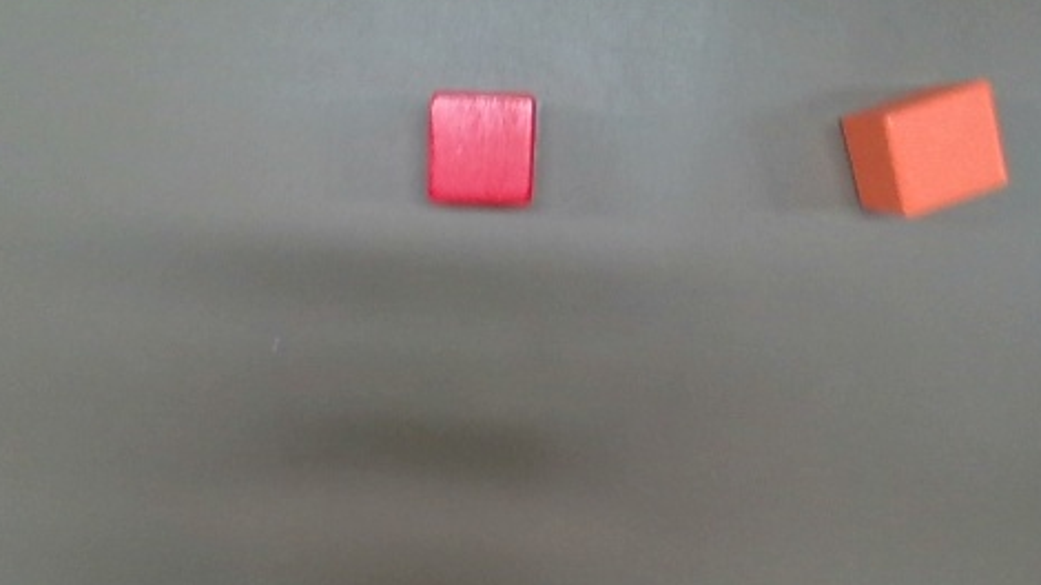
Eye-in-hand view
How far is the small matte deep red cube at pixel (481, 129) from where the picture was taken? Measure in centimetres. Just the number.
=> 40.2
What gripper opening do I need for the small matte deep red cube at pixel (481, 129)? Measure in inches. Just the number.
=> 1.9
